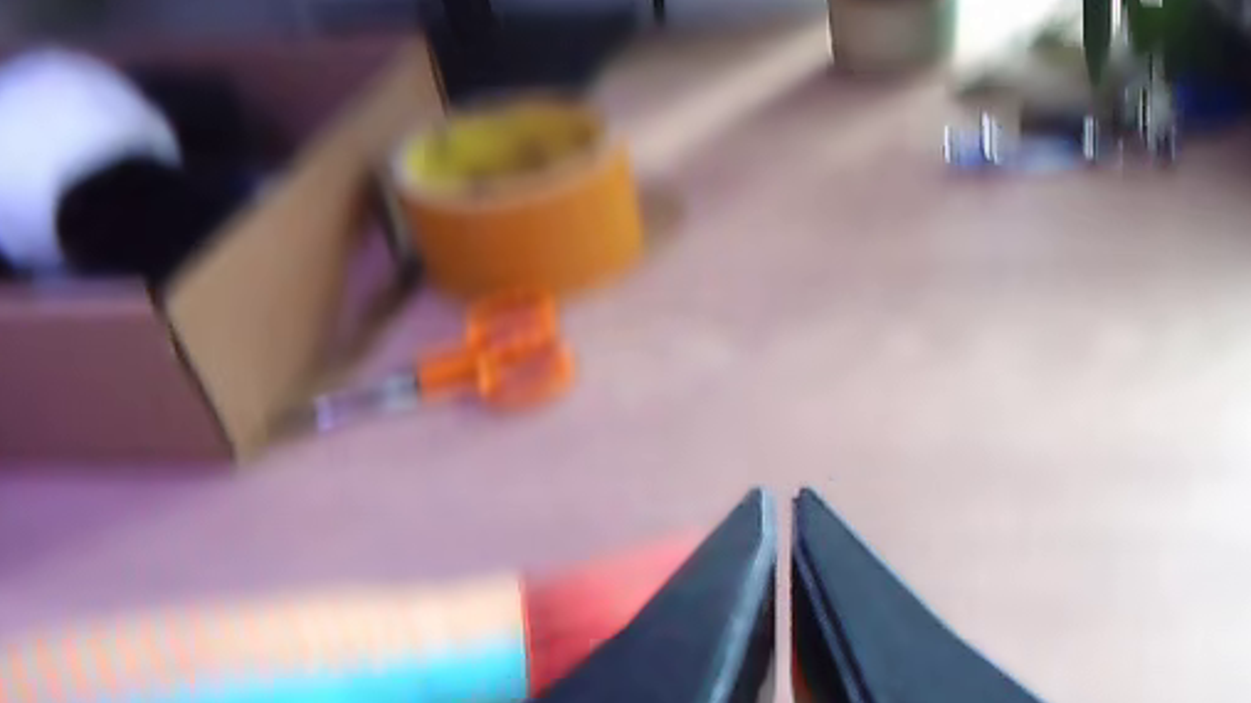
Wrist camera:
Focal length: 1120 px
### The tape roll near (514, 196): how wide in cm?
8.5 cm.

### What's the depth to the tape roll near (514, 196) in cm?
39.3 cm.

### distance camera the cardboard box
I need it in cm.
33.4 cm.

### What's the distance between the tape roll near (514, 196) and the cardboard box near (82, 371) in cm?
14.1 cm.

